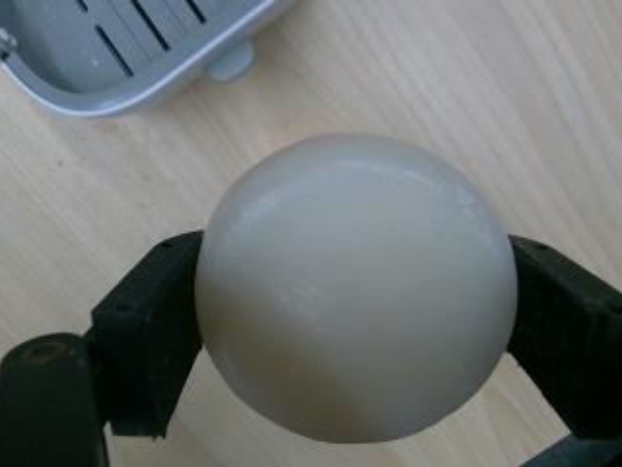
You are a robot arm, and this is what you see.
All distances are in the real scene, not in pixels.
pixel 525,413–pixel 249,76 distance: 238 mm
pixel 578,411 depth: 71 mm
pixel 201,392-pixel 249,76 closer to camera: pixel 249,76
camera range to pixel 164,401: 72 mm
